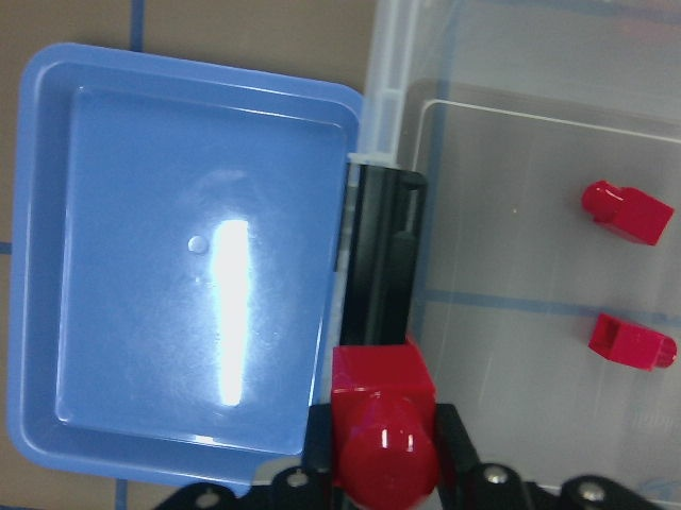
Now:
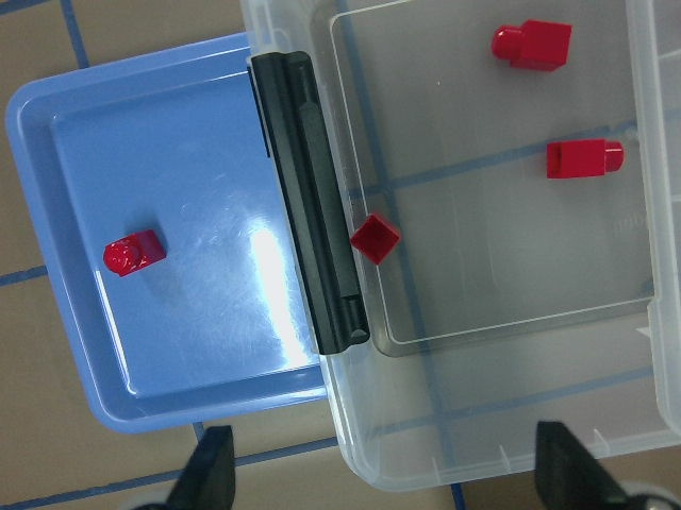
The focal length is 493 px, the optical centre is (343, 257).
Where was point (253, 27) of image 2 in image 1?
[374, 122]
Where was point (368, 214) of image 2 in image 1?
hidden
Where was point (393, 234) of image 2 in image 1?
[418, 364]
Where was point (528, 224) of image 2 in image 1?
[550, 385]
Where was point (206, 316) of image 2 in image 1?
[175, 362]
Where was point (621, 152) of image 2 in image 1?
[674, 354]
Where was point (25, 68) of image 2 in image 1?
[69, 22]
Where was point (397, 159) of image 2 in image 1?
[442, 271]
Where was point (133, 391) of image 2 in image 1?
[62, 419]
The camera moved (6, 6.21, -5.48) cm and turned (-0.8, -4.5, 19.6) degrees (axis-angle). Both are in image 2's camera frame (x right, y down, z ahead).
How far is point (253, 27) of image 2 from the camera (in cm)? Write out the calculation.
Same point in image 1: (374, 122)
Lens distortion: small
Without the rotation = (374, 122) rotated by (0.8, 4.5, -19.6) degrees = (364, 105)
Parallax in x = 364 - 253 = 111 px
Pixels from centre = 364 - 343 = 21 px
Depth = (focal length × move right - pixels from centre × move ahead) / parallax = (493 × 6 - 21 × (-5.48)) / 111 = (2958 - (-115.08)) / 111 = 3073.08 / 111 = 27.7 cm
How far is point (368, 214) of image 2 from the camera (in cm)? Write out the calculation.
Same point in image 1: hidden, so can't triangulate
Depth ≈ 45.7 cm
